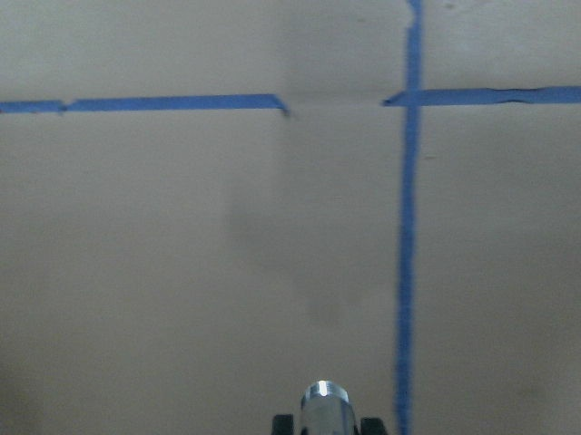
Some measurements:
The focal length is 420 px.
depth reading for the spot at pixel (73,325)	32.0cm
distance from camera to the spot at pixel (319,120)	27.8cm
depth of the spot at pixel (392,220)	26.3cm
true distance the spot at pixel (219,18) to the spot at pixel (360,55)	10.8cm
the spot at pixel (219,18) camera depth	30.1cm
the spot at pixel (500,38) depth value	25.2cm
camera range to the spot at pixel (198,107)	30.2cm
